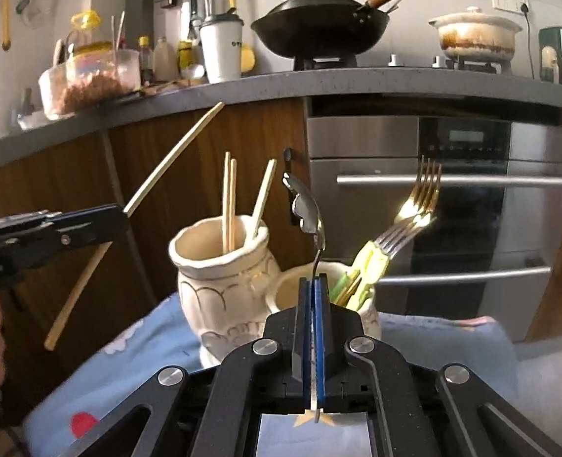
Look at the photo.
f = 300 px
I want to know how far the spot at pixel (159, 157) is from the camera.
610 millimeters.

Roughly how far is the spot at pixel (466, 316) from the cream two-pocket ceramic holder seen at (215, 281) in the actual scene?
657 millimeters.

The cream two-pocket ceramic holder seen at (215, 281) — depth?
218 millimeters.

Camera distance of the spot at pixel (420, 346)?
277 millimeters.

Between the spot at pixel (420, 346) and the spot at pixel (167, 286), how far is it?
677 millimeters.

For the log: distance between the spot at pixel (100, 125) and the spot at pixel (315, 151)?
481 millimeters.

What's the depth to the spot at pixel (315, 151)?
537 millimeters.

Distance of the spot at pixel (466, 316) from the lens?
616 millimeters.

